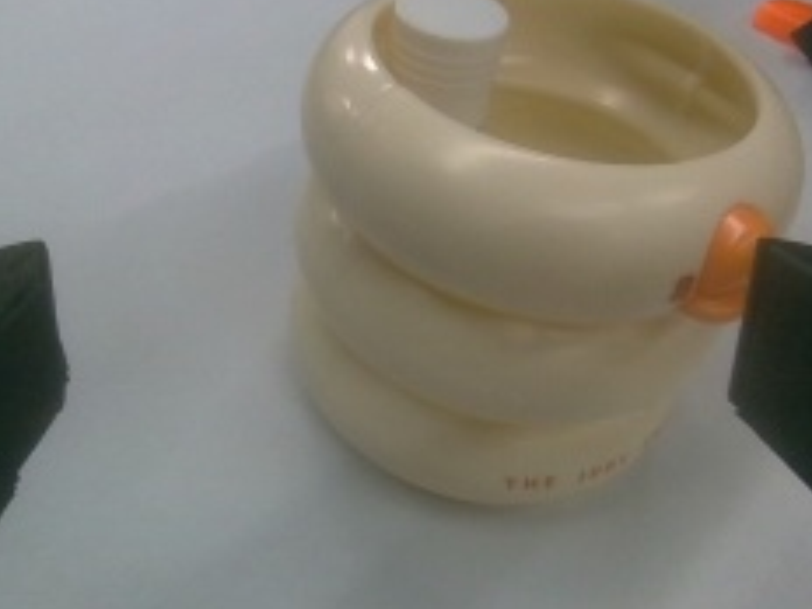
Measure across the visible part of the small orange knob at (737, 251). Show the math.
Real size ≈ 2.0 cm
Edges: (707, 320), (755, 211)
Size in pixels = √((755 - 707)² + (320 - 211)²) = 119 px
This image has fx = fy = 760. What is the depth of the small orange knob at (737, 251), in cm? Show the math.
Distance = focal length · real size / size in pixels = 760 · 2.0 / 119 = 12.8 cm
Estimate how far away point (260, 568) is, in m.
0.173
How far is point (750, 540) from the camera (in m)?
0.185
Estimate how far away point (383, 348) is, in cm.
16.0
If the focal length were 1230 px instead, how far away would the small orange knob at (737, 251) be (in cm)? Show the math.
Distance = focal length · real size / size in pixels = 1230 · 2.0 / 119 = 20.7 cm
